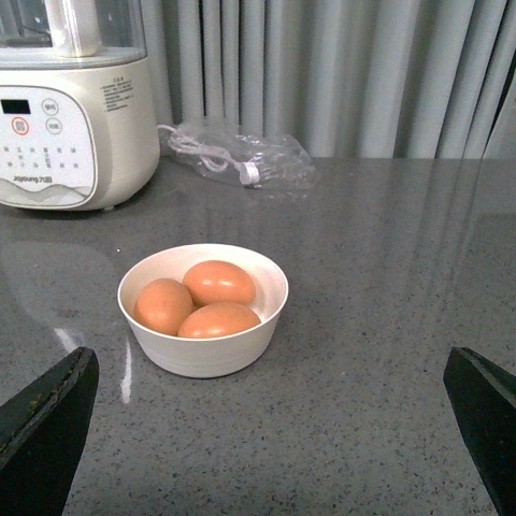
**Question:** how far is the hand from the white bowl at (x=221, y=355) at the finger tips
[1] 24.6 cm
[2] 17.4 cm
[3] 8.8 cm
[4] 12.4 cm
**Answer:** [2] 17.4 cm

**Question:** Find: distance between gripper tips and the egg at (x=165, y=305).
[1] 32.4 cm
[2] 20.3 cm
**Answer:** [2] 20.3 cm

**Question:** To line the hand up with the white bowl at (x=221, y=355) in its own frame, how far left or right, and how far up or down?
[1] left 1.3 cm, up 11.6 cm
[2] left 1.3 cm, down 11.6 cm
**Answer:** [2] left 1.3 cm, down 11.6 cm

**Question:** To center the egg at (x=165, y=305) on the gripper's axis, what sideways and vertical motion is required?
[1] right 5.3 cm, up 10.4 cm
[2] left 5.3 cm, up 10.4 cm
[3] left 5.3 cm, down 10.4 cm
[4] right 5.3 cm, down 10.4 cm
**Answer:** [3] left 5.3 cm, down 10.4 cm

